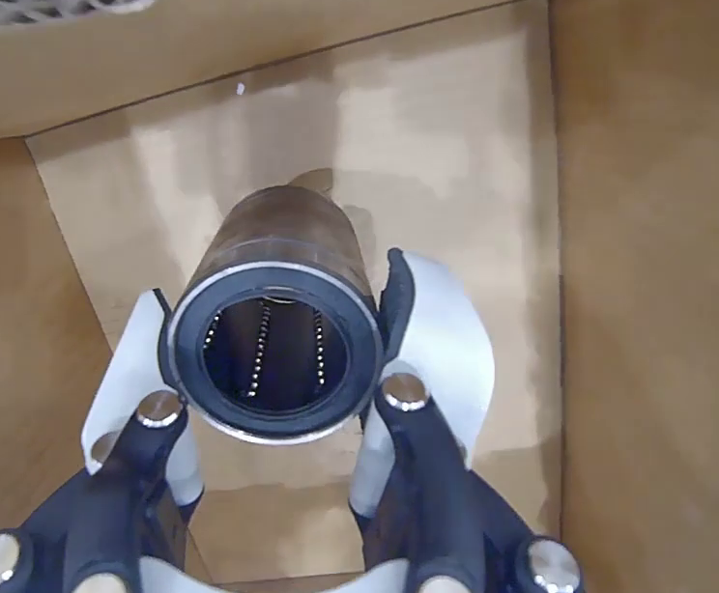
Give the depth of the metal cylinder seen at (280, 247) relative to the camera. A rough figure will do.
about 4 inches
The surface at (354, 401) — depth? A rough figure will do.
about 4 inches
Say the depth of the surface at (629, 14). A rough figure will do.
about 5 inches
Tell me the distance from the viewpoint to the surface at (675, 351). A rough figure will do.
about 6 inches
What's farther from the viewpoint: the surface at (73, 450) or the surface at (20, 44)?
the surface at (73, 450)
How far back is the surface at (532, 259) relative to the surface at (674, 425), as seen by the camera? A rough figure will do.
about 2 inches
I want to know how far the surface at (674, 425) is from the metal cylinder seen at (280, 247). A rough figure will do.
about 5 inches
